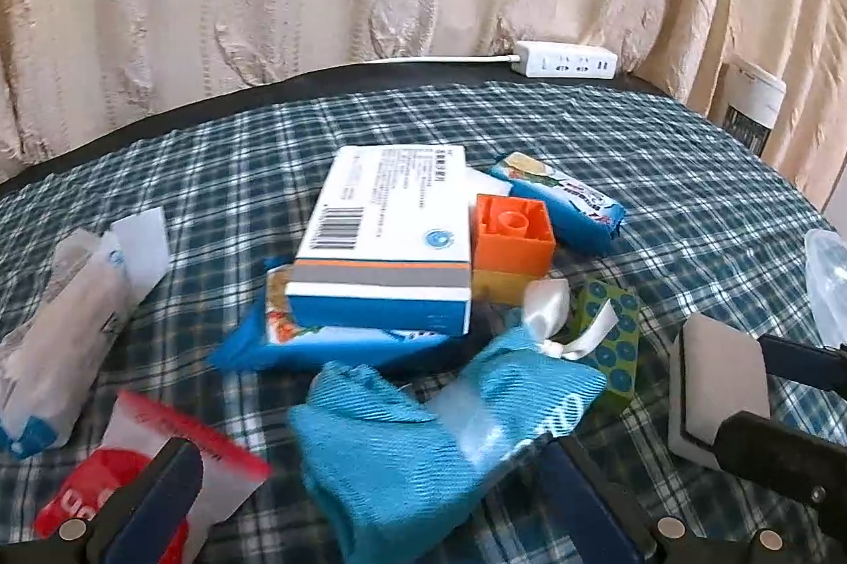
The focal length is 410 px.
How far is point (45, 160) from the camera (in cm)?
35.5
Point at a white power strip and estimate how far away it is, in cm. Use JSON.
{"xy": [540, 57], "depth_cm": 41.1}
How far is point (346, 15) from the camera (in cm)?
36.0
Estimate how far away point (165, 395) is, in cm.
15.9
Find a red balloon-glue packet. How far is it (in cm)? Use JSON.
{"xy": [138, 428], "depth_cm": 12.4}
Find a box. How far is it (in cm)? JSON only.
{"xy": [384, 256], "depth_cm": 14.6}
